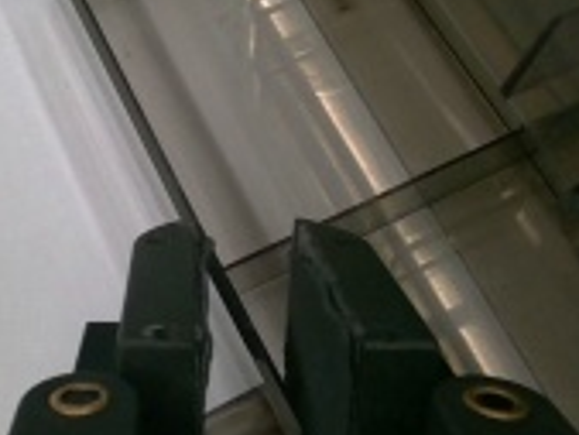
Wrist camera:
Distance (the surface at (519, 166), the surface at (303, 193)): 0.040 m.
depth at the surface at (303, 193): 0.144 m.
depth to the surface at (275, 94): 0.151 m.
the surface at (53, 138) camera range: 0.144 m.
